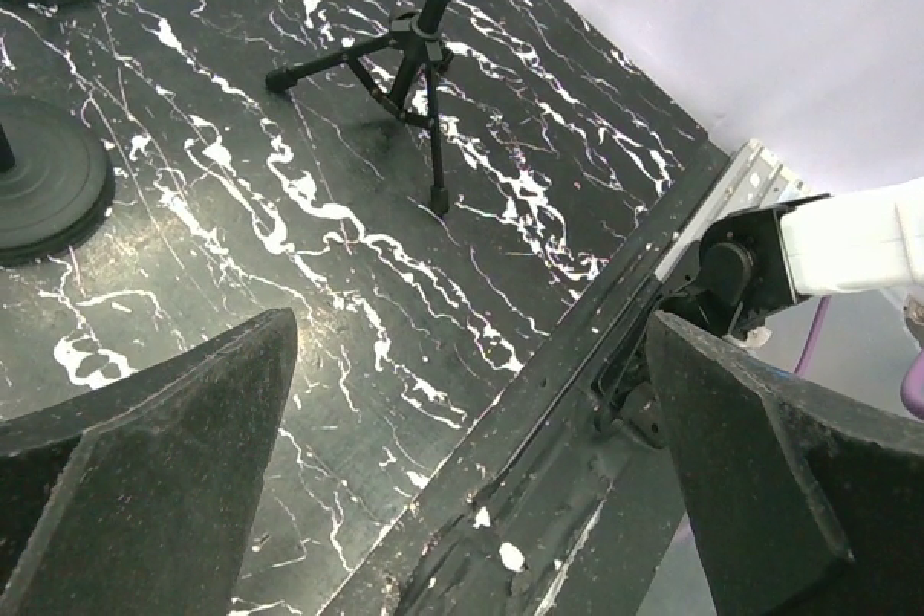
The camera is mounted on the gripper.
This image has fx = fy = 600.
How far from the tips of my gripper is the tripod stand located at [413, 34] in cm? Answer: About 30.5 centimeters straight-line.
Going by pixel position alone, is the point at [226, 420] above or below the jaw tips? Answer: The point at [226, 420] appears below the jaw tips in the 2D image.
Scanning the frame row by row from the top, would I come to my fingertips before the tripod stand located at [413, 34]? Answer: No.
